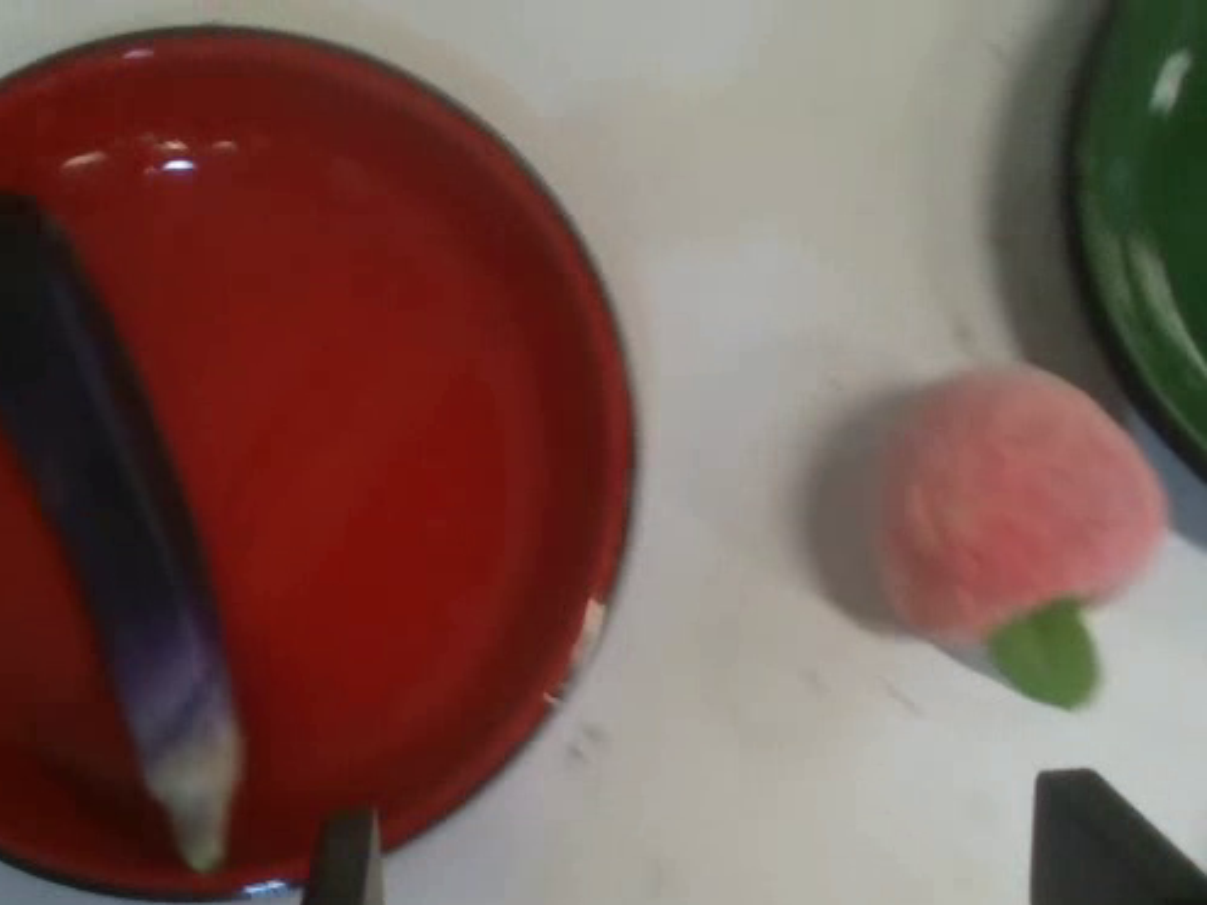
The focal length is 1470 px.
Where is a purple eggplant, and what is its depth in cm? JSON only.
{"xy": [98, 501], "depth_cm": 40.3}
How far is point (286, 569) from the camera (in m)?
0.433
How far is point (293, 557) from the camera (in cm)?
43.3
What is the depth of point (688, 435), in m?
0.433
